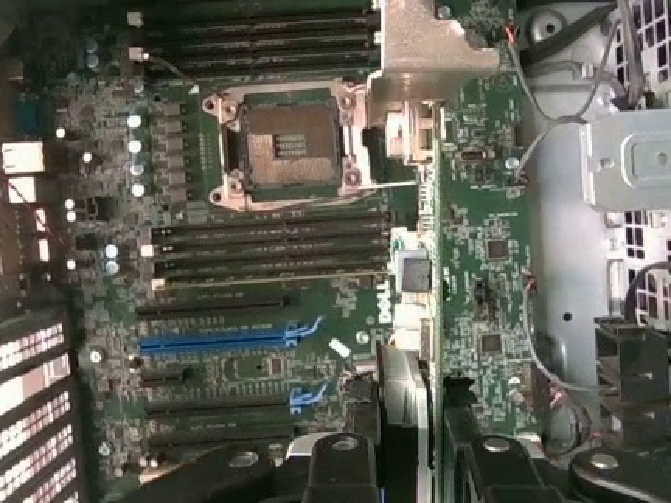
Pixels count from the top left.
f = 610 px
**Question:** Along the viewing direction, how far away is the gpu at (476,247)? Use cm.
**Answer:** 37.3 centimeters

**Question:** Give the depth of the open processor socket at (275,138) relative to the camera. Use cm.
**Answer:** 37.1 centimeters

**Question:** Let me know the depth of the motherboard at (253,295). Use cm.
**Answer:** 37.9 centimeters

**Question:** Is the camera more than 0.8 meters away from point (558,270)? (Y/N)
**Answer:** N

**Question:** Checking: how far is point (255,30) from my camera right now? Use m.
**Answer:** 0.366 meters

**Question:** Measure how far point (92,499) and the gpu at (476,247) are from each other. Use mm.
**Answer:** 286 millimeters

